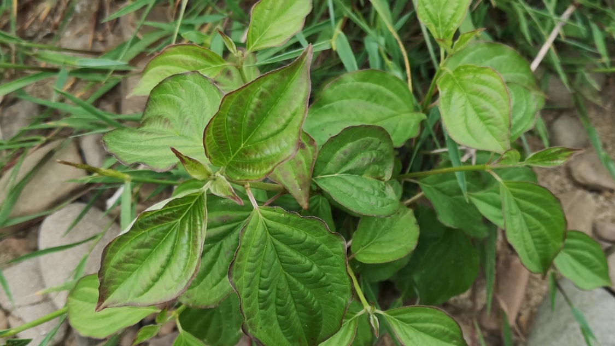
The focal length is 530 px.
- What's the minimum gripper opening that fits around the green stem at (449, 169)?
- 0.3 cm
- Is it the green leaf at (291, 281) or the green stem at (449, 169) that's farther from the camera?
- the green stem
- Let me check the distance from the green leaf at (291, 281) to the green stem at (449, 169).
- 12.4 cm
